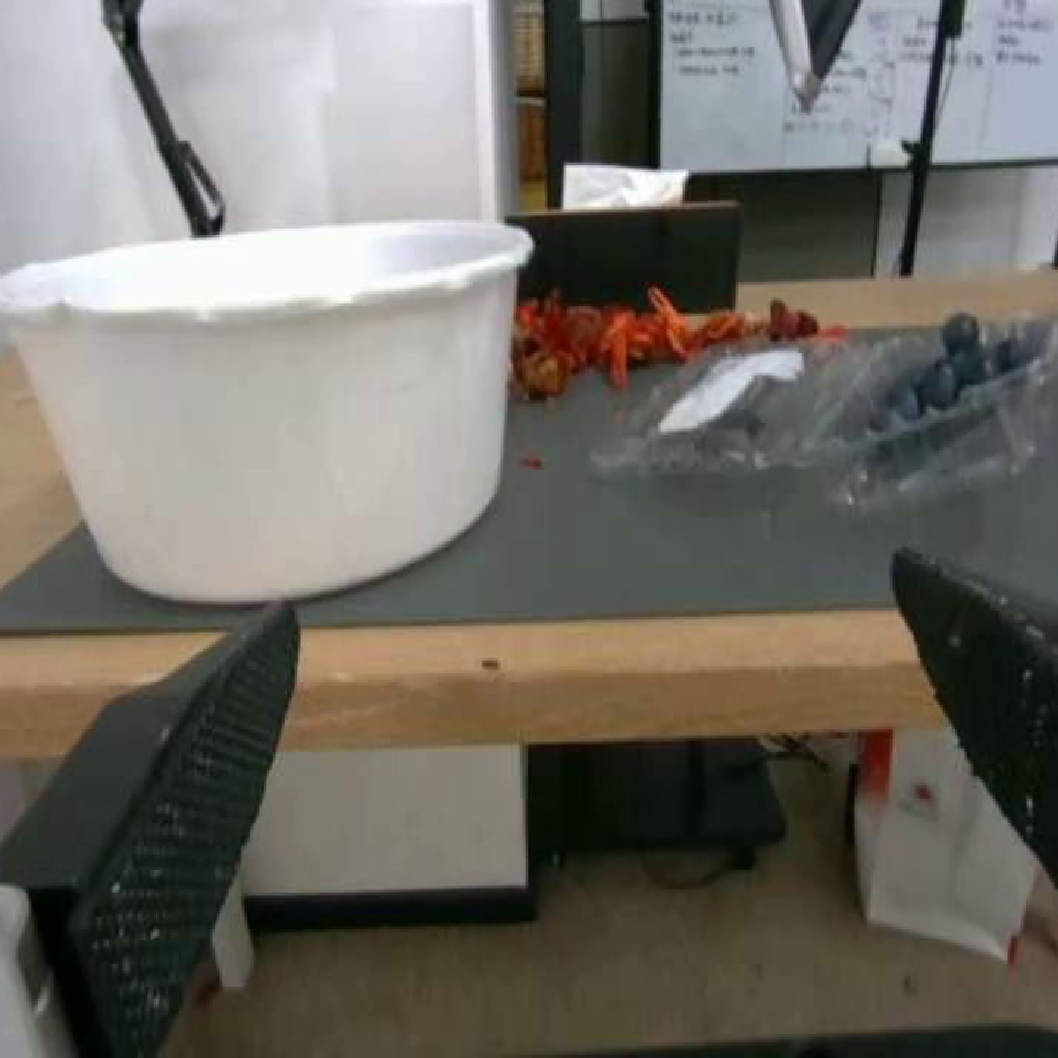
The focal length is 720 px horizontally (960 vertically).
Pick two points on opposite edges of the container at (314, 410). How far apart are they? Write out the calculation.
True size: about 17.6 cm
Edge pixels: (53, 438), (506, 390)
Size in the image = sqrt((506 - 53)^2 + (438 - 390)^2) = 456 px
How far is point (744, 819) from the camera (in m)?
1.222
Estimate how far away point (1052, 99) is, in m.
2.381
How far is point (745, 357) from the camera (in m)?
0.439
